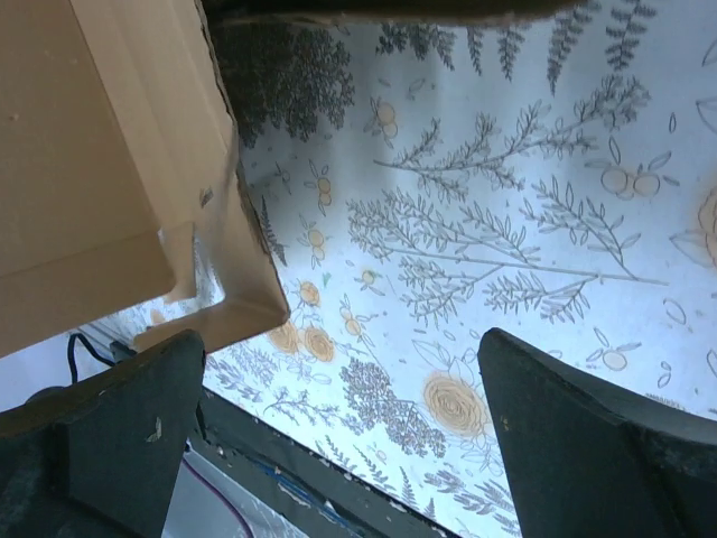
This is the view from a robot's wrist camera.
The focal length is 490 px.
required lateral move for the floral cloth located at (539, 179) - right
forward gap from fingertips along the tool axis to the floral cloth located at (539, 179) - 0.073 meters
